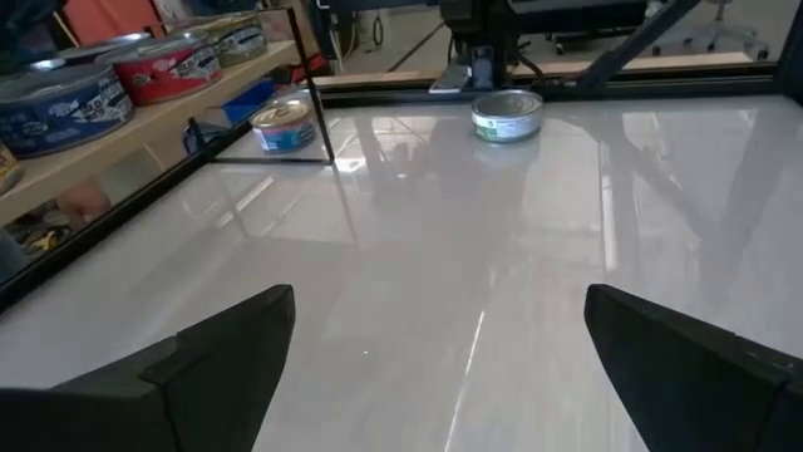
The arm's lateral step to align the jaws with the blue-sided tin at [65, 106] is 22cm to the left.
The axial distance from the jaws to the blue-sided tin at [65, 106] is 16cm.
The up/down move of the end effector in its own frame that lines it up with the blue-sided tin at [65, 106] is 4cm up.
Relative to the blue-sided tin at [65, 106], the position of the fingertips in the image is lower.
